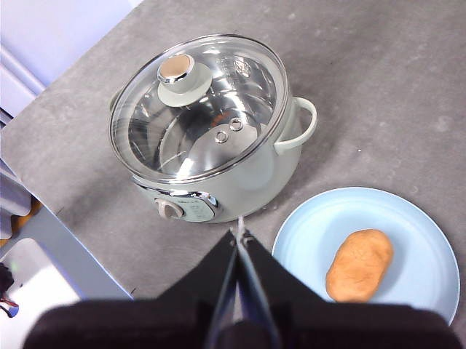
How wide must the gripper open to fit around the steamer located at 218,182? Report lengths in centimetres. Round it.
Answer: ~23 centimetres.
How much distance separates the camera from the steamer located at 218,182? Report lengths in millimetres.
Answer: ~368 millimetres.
